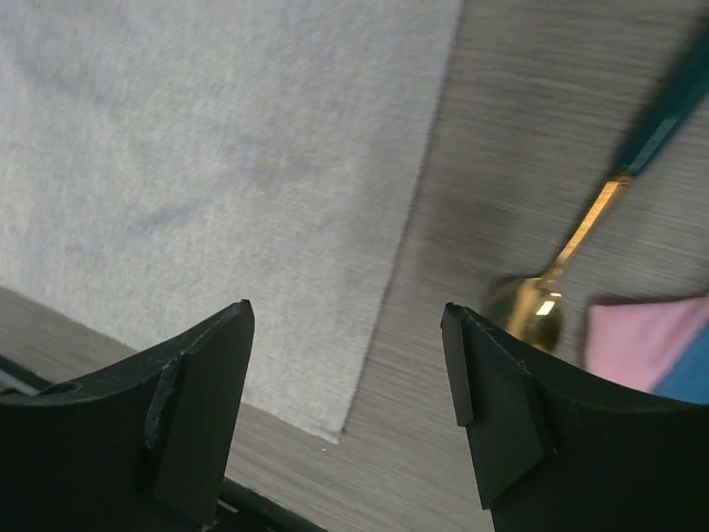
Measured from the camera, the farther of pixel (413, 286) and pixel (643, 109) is pixel (413, 286).
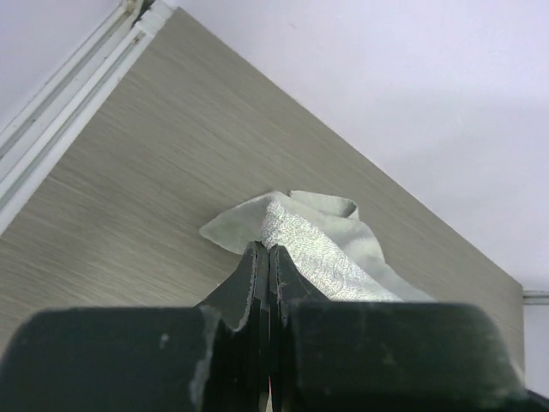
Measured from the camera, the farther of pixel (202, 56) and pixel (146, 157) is pixel (202, 56).
